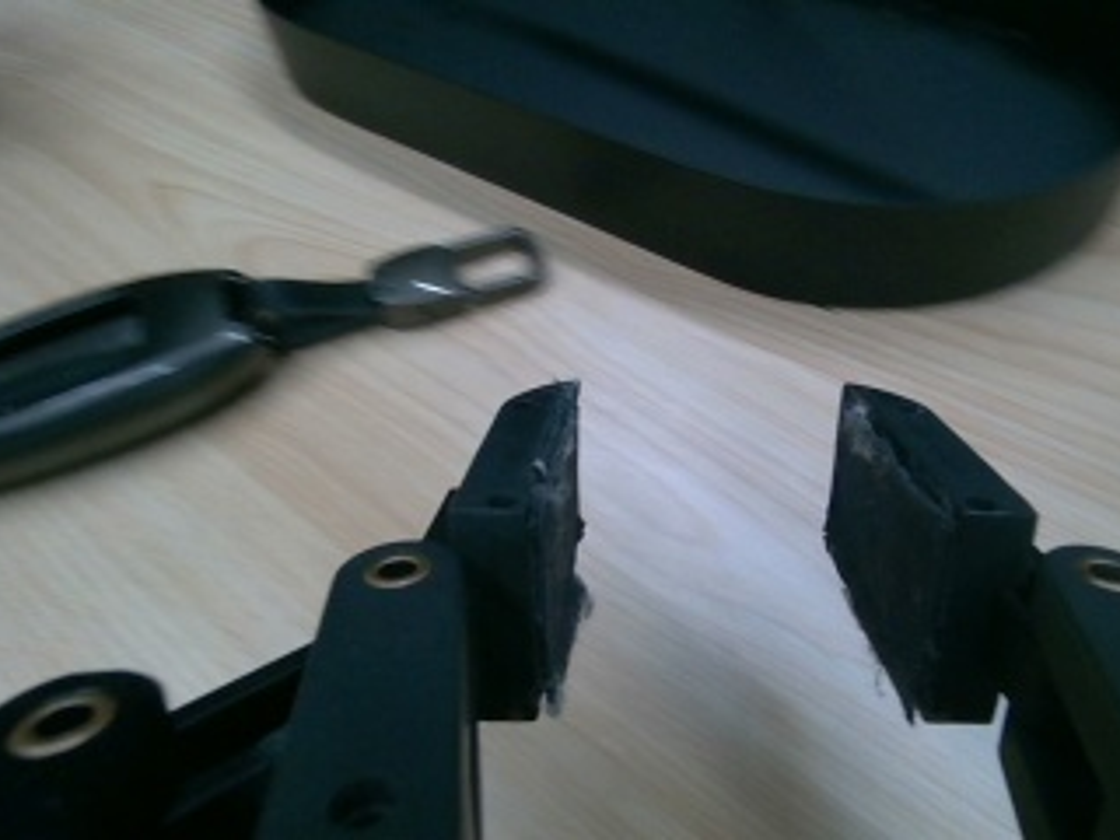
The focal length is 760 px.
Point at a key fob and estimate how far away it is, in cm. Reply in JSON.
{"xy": [71, 397], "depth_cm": 15.5}
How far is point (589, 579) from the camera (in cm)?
14.1
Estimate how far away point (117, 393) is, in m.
0.157
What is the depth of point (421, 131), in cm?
21.9
